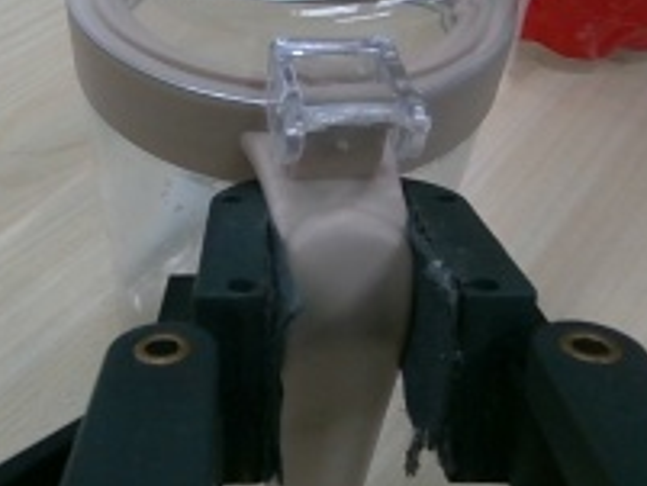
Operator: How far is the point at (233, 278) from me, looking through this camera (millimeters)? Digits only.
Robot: 78
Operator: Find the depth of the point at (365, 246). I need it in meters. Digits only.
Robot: 0.086
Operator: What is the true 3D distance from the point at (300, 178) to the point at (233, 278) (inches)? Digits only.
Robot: 0.7
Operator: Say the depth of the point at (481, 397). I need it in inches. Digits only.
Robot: 3.1
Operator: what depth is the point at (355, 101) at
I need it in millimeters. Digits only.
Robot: 88
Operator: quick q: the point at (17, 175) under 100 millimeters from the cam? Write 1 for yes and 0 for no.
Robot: 0
